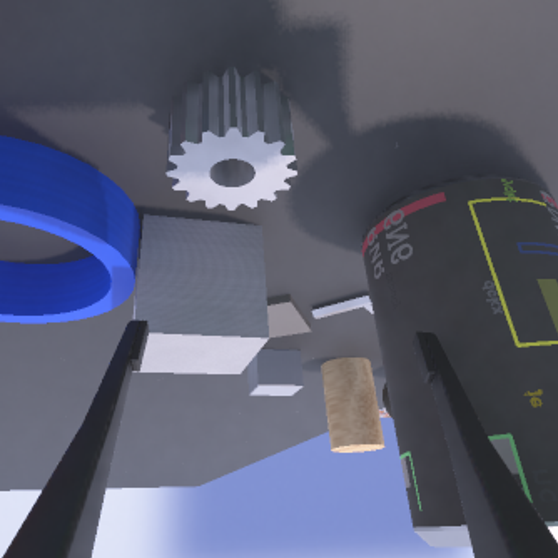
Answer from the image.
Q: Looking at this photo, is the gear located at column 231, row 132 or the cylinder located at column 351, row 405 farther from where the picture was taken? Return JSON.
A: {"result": "cylinder"}
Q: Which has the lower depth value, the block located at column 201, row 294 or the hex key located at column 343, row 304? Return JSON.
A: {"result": "block"}
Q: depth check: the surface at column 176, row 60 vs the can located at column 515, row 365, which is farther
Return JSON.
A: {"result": "can located at column 515, row 365"}
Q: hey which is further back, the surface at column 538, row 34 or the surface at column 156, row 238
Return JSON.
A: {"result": "surface at column 156, row 238"}
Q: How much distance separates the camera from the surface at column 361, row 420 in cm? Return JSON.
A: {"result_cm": 34.8}
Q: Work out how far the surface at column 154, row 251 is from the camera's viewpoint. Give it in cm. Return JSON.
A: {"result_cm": 17.7}
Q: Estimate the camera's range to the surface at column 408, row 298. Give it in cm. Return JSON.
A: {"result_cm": 16.8}
